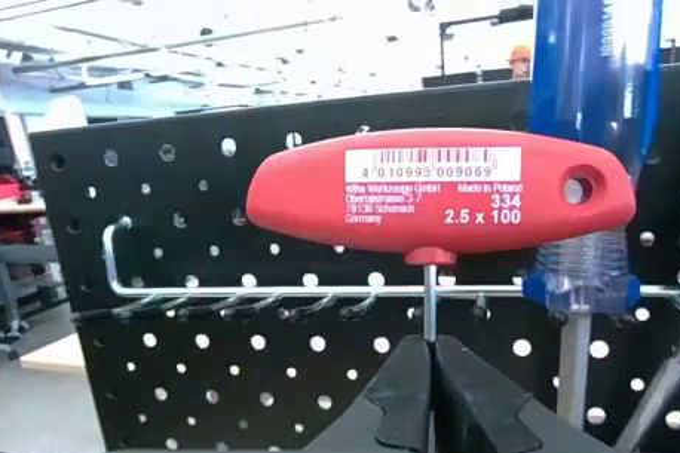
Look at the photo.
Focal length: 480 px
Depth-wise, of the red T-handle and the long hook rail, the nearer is the red T-handle.
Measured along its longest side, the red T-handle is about 0.08 m.
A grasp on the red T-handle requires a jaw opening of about 0.03 m.
